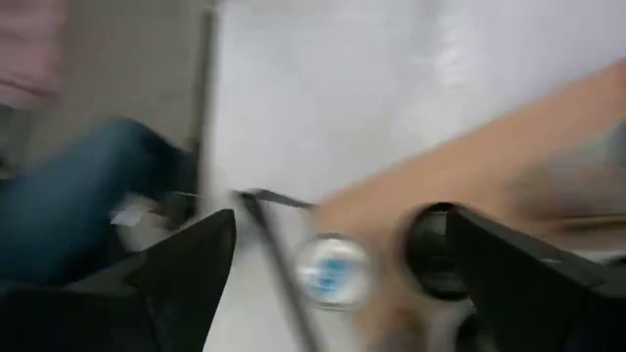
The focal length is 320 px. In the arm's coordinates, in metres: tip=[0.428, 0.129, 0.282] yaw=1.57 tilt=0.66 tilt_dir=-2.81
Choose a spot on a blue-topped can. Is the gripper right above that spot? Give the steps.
Blue-topped can: at (333, 269)
Spot straight below the gripper: (376, 249)
Gap right in the picture ≈ -0.023 m
Gap up in the picture ≈ -0.016 m
Picture right, in the arm's axes = (cos(yaw), sin(yaw)) = (cos(1.57), sin(1.57)) = (0.001, 1.000)
Picture up, in the arm's axes = (-sin(yaw), cos(yaw)) = (-1.000, 0.001)
Move = gap right * picture right + gap up * picture up = -0.023 * (0.001, 1.000) + (-0.016) * (-1.000, 0.001) = (0.016, -0.023) m
Goal = tip + move = (0.428, 0.129) + (0.016, -0.023) = (0.444, 0.106) m
Distance to move = sqrt(0.016^2 + (-0.023)^2) = 0.028 m
Lined up (within 0.02 m)? 0.028 >= 0.02, so no
